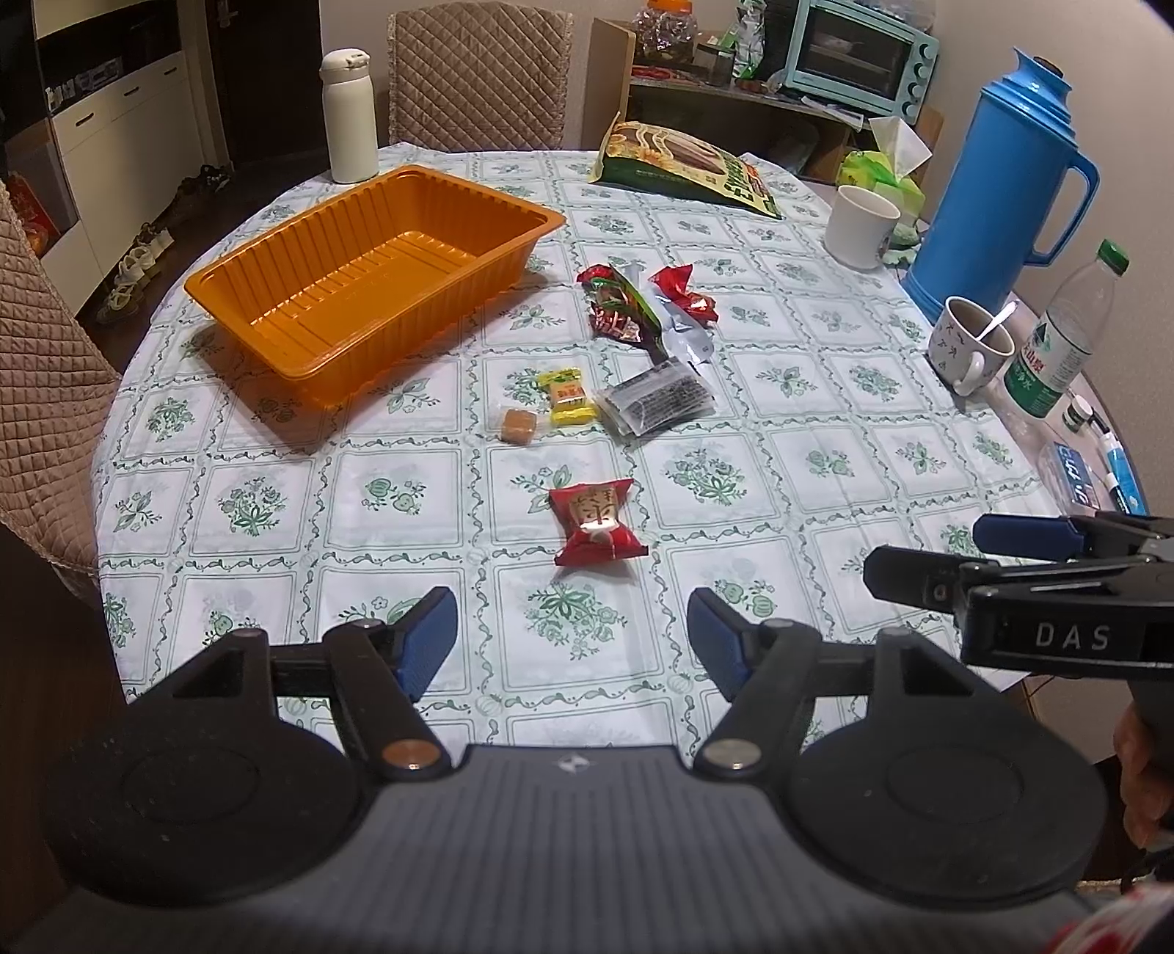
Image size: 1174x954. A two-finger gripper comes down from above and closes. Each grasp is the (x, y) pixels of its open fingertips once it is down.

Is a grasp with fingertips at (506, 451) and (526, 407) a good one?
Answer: Yes

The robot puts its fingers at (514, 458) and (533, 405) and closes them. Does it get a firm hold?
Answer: Yes

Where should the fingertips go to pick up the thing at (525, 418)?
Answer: [[513, 461], [522, 399]]

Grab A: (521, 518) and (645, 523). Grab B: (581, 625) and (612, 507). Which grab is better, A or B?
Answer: A

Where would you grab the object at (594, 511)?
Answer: [[542, 527], [631, 523]]

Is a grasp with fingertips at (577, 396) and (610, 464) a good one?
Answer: No

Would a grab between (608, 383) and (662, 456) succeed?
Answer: Yes

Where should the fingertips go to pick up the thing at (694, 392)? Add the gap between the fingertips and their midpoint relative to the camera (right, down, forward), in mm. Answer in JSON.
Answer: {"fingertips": [[615, 372], [693, 445]], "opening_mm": 84, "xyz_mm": [57, -40, 384]}

